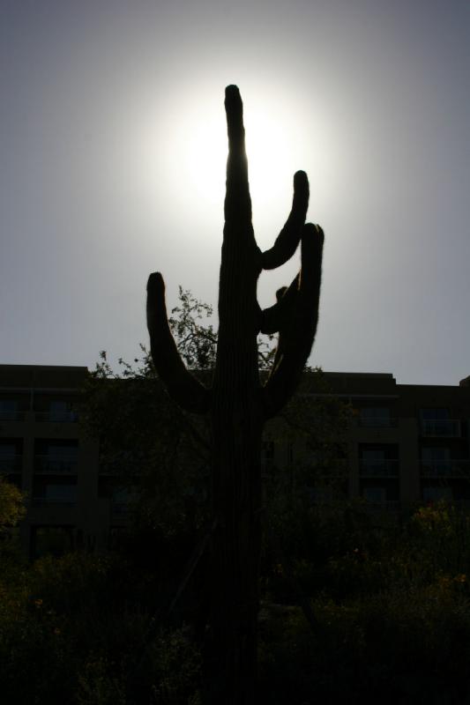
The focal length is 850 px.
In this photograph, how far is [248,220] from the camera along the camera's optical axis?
12.6 metres

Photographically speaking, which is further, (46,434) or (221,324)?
(46,434)

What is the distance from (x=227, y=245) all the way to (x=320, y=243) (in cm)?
144

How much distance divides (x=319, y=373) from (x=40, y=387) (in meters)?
28.7

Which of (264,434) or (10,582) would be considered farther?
(264,434)

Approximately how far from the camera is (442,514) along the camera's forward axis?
2059 centimetres

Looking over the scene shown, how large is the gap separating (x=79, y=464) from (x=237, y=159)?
124 ft

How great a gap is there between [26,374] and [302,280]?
42362mm

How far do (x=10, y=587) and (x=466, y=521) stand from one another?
34.1 ft

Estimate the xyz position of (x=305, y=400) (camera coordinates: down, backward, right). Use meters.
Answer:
(1.43, -25.17, 2.10)

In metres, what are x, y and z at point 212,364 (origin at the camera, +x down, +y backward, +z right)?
(0.35, -24.52, -0.64)

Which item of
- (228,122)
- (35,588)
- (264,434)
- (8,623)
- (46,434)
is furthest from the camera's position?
(46,434)

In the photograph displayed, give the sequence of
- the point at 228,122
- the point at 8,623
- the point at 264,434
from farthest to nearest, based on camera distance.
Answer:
the point at 264,434 → the point at 228,122 → the point at 8,623

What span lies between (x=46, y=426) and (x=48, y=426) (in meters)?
0.16

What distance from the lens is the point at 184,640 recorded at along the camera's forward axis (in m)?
11.2

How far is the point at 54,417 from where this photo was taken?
5069 cm

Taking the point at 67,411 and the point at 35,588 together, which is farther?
the point at 67,411

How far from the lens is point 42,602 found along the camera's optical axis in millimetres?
14453

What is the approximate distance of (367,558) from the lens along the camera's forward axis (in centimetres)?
1719

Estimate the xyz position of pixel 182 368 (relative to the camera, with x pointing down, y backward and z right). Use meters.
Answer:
(0.23, -12.15, -0.75)

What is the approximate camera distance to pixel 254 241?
1277 cm

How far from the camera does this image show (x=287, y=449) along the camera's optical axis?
4591 cm

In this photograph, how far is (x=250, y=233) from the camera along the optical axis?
498 inches
